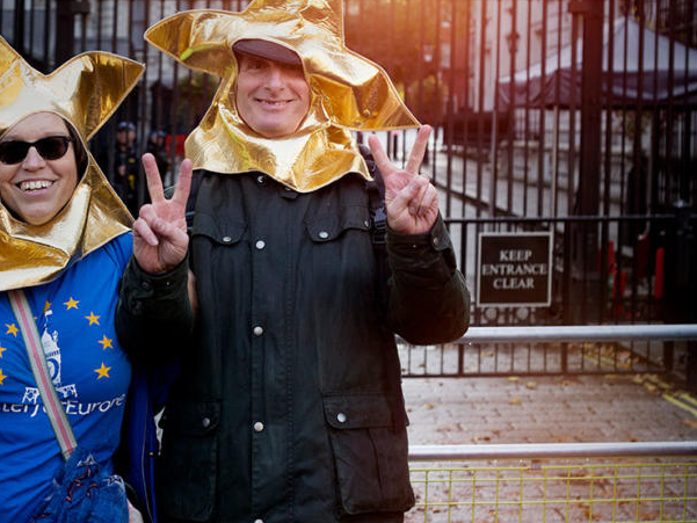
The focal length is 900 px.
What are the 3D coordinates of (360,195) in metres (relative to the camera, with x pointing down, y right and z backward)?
(-0.18, 0.03, -2.41)

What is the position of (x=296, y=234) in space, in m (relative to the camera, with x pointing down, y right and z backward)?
(-0.07, -0.13, -2.31)

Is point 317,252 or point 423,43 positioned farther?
point 423,43

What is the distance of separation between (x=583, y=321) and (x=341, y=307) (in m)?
6.06

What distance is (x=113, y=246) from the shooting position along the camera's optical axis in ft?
8.06

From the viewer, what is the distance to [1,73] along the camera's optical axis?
243cm

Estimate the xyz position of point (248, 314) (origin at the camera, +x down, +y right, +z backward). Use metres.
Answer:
(0.13, -0.25, -2.25)

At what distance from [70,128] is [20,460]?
87cm

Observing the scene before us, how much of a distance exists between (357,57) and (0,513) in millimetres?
1524

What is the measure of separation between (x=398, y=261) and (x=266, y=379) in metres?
0.44

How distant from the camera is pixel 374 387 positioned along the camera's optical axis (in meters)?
2.28

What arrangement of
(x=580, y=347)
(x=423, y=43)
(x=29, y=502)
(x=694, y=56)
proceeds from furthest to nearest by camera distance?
(x=694, y=56), (x=580, y=347), (x=423, y=43), (x=29, y=502)

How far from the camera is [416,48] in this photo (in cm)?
803

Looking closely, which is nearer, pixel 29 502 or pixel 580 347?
pixel 29 502

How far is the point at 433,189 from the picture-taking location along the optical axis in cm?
206

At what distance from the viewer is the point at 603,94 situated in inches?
342

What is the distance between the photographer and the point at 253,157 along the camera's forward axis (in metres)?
2.38

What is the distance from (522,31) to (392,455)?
26543 mm

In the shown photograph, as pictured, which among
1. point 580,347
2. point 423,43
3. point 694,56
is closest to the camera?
point 423,43

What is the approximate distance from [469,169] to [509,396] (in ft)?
82.4

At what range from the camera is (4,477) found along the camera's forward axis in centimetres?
217

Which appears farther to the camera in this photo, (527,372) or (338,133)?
(527,372)

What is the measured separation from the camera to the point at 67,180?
7.80ft
